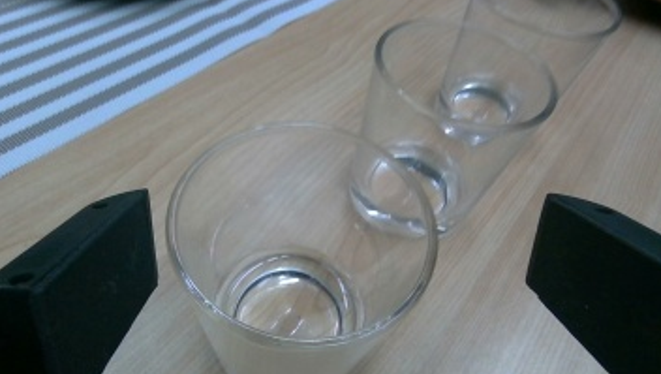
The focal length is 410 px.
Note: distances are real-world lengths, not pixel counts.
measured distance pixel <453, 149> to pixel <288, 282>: 9.2 cm
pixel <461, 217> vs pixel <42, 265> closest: Pixel <42, 265>
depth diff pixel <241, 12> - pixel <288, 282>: 14.3 cm
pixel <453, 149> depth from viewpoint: 15.7 cm
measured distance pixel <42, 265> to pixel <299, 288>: 13.4 cm
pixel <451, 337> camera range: 18.5 cm
